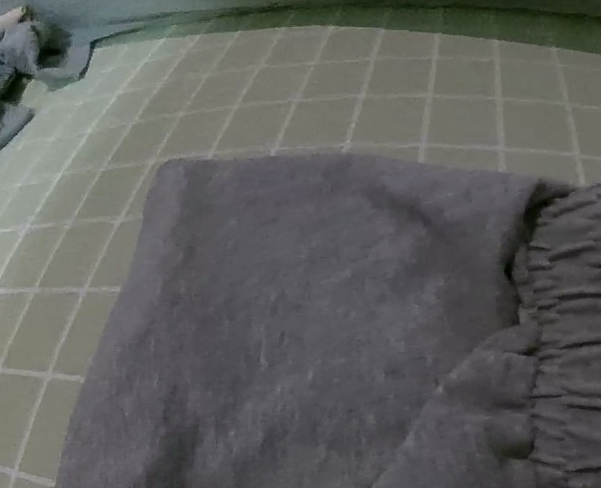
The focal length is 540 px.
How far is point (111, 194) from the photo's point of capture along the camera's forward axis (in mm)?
284

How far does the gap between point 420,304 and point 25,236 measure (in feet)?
0.766

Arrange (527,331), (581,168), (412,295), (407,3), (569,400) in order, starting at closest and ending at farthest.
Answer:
1. (569,400)
2. (527,331)
3. (412,295)
4. (581,168)
5. (407,3)

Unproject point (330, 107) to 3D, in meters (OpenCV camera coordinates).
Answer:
(0.015, -0.076, 0.288)

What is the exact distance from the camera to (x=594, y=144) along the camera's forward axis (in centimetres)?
23.1

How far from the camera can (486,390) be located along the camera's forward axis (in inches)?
5.28

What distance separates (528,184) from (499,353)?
0.055 meters

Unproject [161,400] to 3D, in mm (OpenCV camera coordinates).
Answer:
(-43, 45, 153)

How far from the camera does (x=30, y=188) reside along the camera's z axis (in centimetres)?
31.7

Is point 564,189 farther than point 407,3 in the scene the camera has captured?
No

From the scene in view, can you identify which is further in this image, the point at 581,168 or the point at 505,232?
the point at 581,168

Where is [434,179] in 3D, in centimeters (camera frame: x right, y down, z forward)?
(4.6, -2.4, 18.2)

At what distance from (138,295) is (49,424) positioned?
7.3cm

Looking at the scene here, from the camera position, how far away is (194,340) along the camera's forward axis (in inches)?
6.55

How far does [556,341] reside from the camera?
134mm

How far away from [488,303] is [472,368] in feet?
0.083

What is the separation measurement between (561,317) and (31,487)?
201mm

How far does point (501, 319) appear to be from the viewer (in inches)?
6.07

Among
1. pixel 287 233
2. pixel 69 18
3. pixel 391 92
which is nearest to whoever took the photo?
pixel 287 233

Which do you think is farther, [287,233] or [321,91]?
[321,91]

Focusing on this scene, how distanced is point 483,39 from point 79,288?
27.6 centimetres

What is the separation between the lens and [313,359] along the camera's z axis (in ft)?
0.518

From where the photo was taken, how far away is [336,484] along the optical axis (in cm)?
13.0
